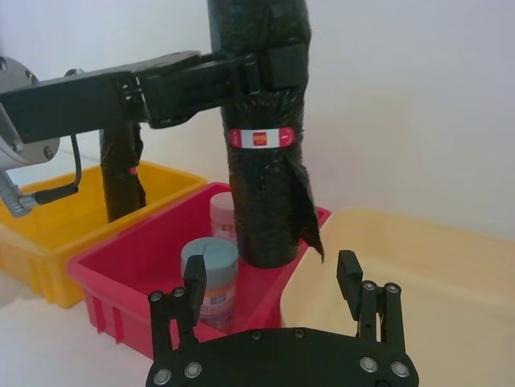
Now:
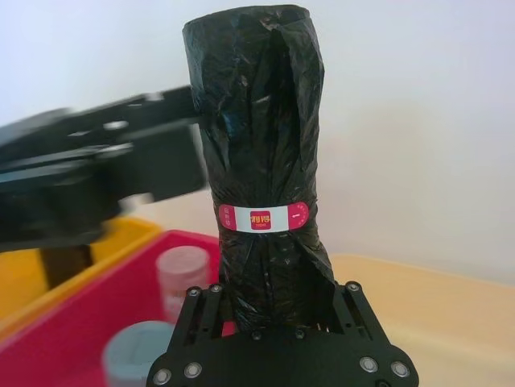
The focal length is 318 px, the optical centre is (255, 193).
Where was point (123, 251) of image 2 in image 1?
[175, 195]
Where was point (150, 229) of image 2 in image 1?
[197, 180]
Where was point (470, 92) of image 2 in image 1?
[489, 70]
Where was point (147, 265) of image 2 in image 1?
[194, 209]
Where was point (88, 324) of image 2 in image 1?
[150, 247]
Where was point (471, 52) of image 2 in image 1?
[494, 33]
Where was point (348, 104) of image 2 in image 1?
[378, 78]
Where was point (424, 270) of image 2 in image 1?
[434, 224]
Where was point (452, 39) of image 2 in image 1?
[477, 21]
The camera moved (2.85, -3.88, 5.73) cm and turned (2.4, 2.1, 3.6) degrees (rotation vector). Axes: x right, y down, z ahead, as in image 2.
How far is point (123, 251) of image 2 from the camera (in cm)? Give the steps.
Same point in image 1: (175, 195)
Lens distortion: small
Corrected for the turn = (175, 195) rotated by (-2.4, -2.1, -3.6) degrees = (163, 214)
Shift in x = 163 - 123 = 40 px
Pixels from centre = 163 - 255 = -92 px
Depth = (focal length * move right - pixels from centre * move ahead) / shift = (318 * 2.85 - (-92) * 5.73) / 40 = (906.3 - (-527.16)) / 40 = 1433.46 / 40 = 35.8 cm
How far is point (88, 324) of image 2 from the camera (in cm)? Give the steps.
Same point in image 1: (150, 247)
Lens distortion: small
Corrected for the turn = (150, 247) rotated by (-2.4, -2.1, -3.6) degrees = (140, 269)
Shift in y = 269 - 324 = -55 px
Pixels from centre = 269 - 193 = 76 px
Depth = (focal length * move down - pixels from centre * move ahead) / shift = (318 * (-3.88) - 76 * 5.73) / (-55) = (-1233.84 - 435.48) / (-55) = -1669.32 / (-55) = 30.4 cm
